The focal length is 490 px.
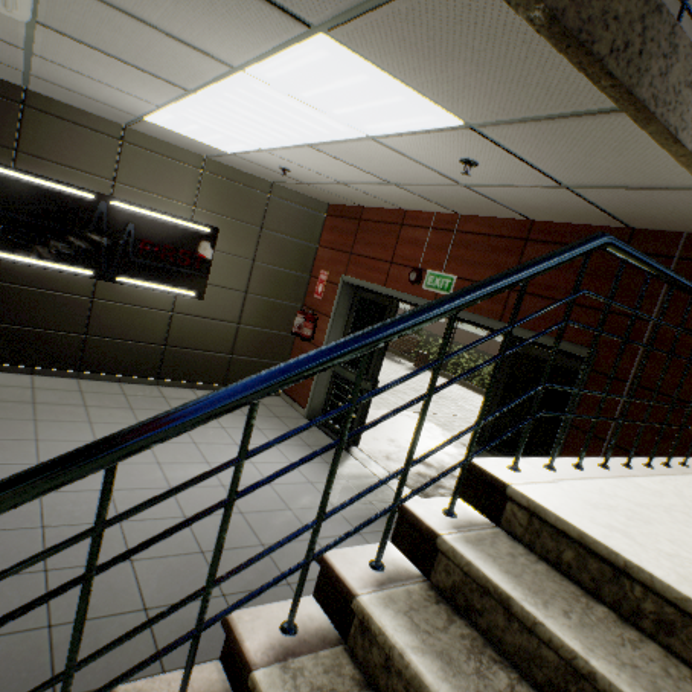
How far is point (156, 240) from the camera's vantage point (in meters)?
6.72

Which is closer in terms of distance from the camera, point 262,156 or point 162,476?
point 162,476

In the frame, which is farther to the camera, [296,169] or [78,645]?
[296,169]

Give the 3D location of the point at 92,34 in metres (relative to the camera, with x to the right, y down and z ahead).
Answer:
(-1.55, -1.91, 3.16)

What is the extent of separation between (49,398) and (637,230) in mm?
6311

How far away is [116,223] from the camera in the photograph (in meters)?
6.44

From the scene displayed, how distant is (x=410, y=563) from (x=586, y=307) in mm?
3211

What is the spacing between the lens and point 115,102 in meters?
5.03

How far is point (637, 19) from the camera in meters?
1.61

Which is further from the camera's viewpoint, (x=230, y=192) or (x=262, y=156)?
(x=230, y=192)

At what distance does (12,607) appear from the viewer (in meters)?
2.84

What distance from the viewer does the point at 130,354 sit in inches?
275

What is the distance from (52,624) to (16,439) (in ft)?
8.19

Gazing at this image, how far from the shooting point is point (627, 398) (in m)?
2.24

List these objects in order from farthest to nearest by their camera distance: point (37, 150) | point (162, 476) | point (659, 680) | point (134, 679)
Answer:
point (37, 150) > point (162, 476) > point (134, 679) > point (659, 680)

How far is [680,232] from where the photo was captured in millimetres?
3565

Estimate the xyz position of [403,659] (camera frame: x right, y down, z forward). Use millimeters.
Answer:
(153, 828, 1254)

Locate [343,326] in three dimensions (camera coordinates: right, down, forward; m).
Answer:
(-0.02, -0.28, 7.49)

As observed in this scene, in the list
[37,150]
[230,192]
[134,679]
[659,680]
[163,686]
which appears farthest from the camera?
[230,192]

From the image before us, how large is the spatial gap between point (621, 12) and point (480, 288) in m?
1.02

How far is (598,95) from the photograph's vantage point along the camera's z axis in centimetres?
197

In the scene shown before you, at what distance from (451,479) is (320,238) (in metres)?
4.28

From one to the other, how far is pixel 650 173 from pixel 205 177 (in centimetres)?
574
